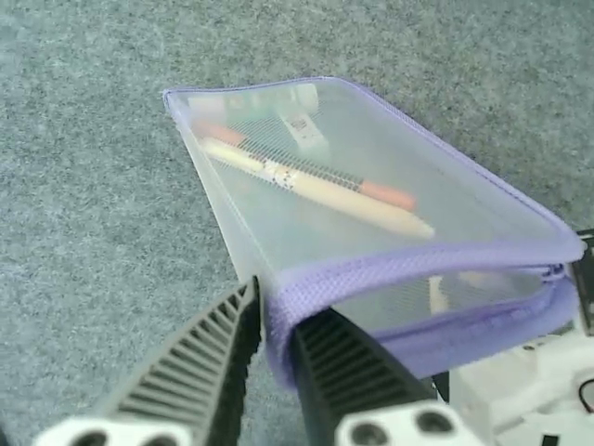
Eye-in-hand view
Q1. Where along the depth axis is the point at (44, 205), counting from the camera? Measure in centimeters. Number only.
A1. 27.5

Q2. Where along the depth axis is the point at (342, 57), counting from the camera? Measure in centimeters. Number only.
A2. 29.7

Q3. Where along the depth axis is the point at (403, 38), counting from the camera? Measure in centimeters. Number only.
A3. 30.1

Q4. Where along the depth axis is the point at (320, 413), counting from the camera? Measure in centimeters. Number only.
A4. 8.0

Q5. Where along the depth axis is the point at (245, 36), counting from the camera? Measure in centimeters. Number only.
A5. 29.4

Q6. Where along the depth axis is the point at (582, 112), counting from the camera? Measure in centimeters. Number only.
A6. 30.4

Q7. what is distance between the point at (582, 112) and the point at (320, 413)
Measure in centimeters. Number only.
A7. 32.5

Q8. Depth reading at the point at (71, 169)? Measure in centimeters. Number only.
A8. 27.8

